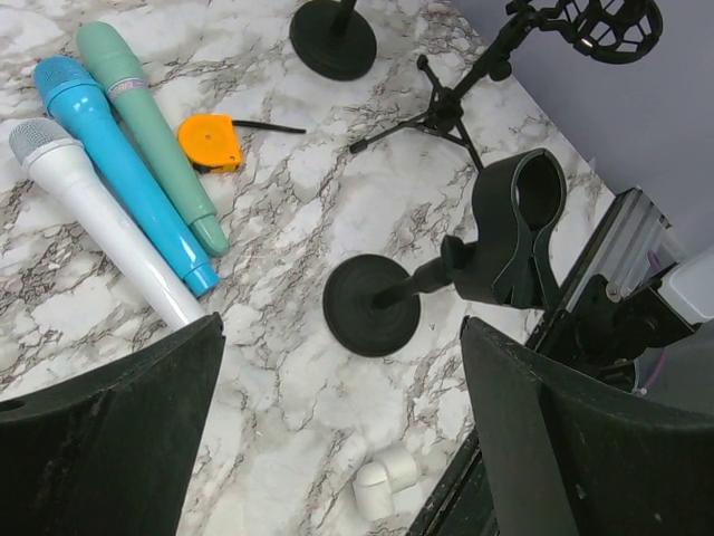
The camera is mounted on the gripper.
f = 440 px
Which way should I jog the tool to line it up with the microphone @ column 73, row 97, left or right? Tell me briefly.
The answer is left.

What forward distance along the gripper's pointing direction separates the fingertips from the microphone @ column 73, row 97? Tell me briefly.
Approximately 26.3 cm.

